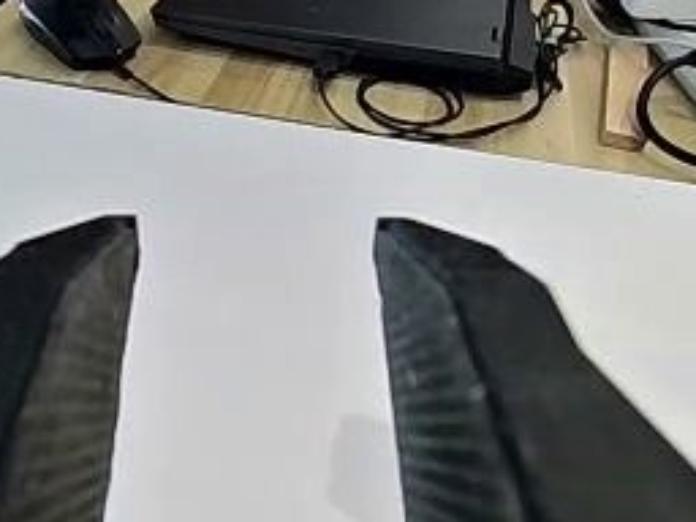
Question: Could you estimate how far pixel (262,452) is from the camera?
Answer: 0.311 m.

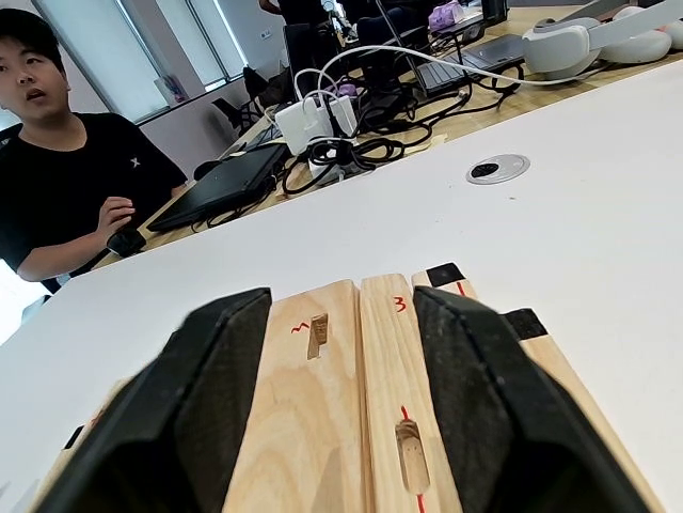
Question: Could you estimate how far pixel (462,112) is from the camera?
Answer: 0.517 m.

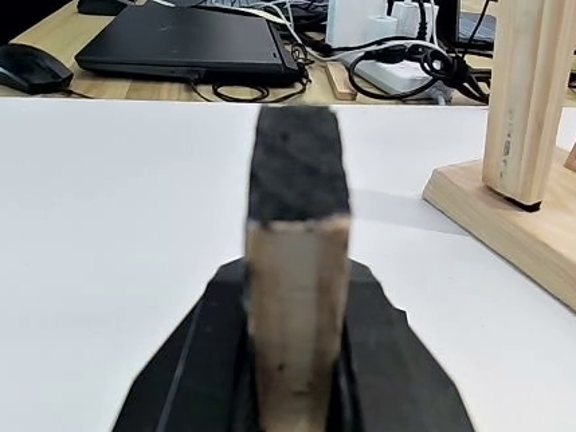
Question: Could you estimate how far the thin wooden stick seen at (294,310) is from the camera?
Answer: 0.056 m.

